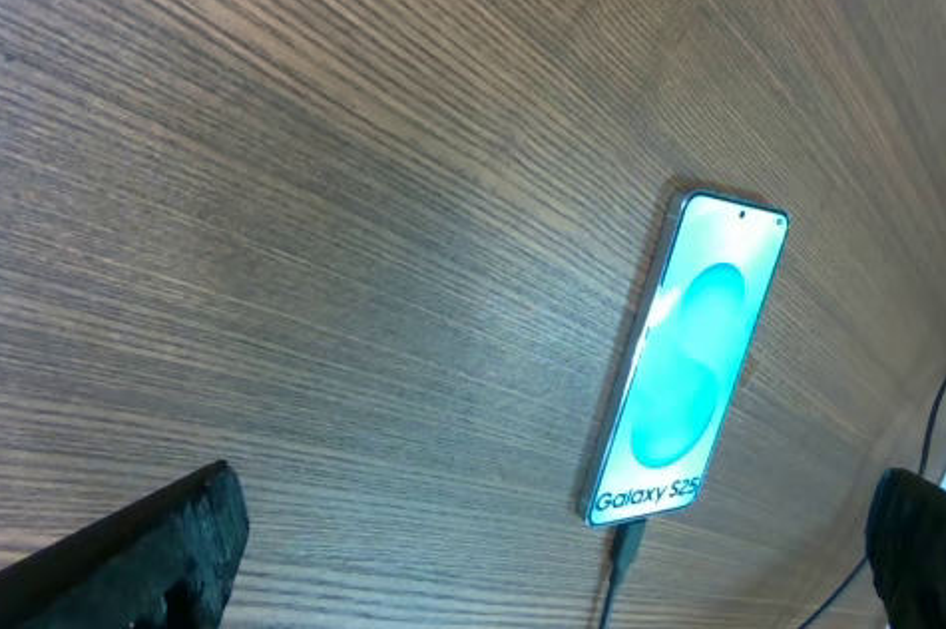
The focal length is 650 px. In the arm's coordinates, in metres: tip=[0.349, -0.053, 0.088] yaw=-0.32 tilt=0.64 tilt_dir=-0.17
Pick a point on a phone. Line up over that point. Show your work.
Phone: pixel (721, 239)
Going straight down, the gripper lands at: (331, 282)
Gap right in the image ≈ 0.150 m
Gap up in the image ≈ -0.014 m (as if seen from straight overhead; perspective puts the point's pixel above the landing spot)
Image right, in the arm's axes = (cos(yaw), sin(yaw)) = (cos(-0.32), sin(-0.32)) = (0.949, -0.315)
Image up, in the arm's axes = (-sin(yaw), cos(yaw)) = (0.315, 0.949)
Move = gap right × image right + gap up × image up = 0.150 × (0.949, -0.315) + (-0.014) × (0.315, 0.949) = (0.138, -0.061) m
Goal = tip + move = (0.349, -0.053) + (0.138, -0.061) = (0.487, -0.114) m
Distance to move = √(0.138² + (-0.061)²) = 0.151 m
Lined up already (within 0.02 m)? 0.151 ≥ 0.02, so no
